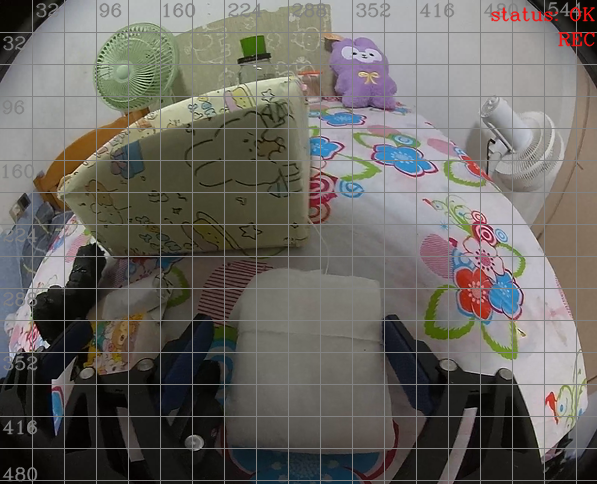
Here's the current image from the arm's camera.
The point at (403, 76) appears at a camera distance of 43.1 centimetres.
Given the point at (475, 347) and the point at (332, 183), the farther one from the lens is the point at (332, 183).
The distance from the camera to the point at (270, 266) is 15.4 centimetres.
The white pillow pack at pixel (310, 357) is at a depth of 8.8 centimetres.
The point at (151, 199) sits 12.1 centimetres from the camera.
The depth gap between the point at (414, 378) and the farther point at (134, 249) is 9.4 centimetres.
